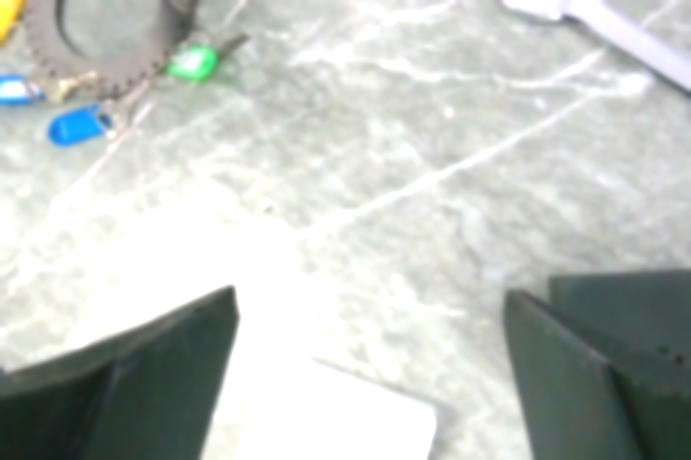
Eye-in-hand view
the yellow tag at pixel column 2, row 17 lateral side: left
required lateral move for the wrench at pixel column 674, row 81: right
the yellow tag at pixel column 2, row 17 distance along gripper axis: 10.7 inches
